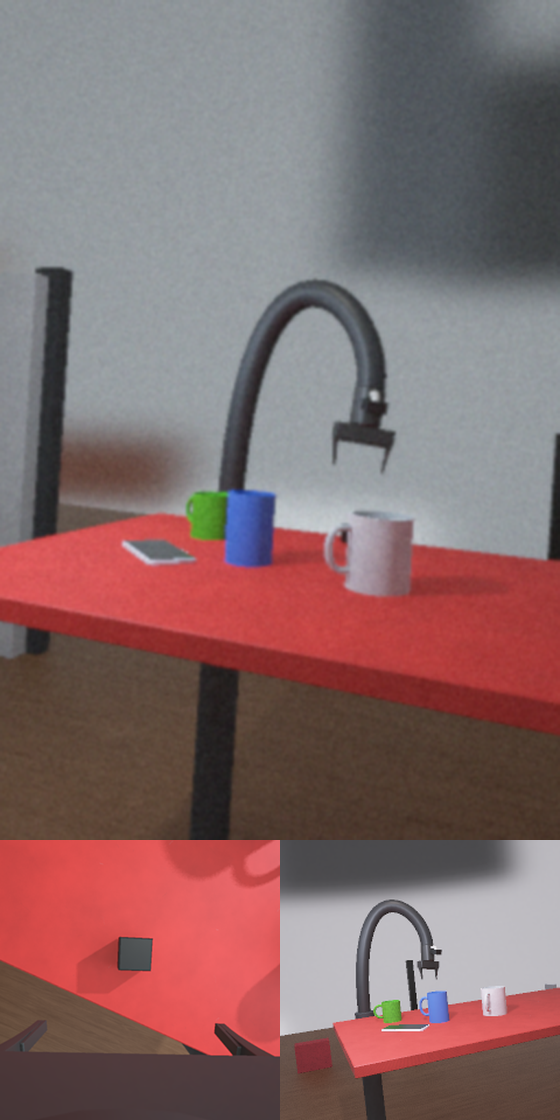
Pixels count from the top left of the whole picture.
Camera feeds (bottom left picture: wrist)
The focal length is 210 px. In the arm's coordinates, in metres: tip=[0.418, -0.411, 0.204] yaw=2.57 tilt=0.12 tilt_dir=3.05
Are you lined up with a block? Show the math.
Block: pixel (134, 953)
Going straight down, the gripper lands at: (118, 982)
Gap right in the image ≈ 0.014 m
Gap up in the image ≈ 0.037 m
Image right, in the arm's axes = (cos(yaw), sin(yaw)) = (cos(2.57), sin(2.57)) = (-0.841, 0.541)
Image up, in the arm's axes = (-sin(yaw), cos(yaw)) = (-0.541, -0.841)
Move = gap right · image right + gap up · image up = 0.014 · (-0.841, 0.541) + 0.037 · (-0.541, -0.841) = (-0.032, -0.024) m
New position = tip + move = (0.418, -0.411) + (-0.032, -0.024) = (0.386, -0.435) m
Length of the move = √((-0.032)² + (-0.024)²) = 0.040 m
Lined up (within 0.02 m)? 0.040 ≥ 0.02, so no
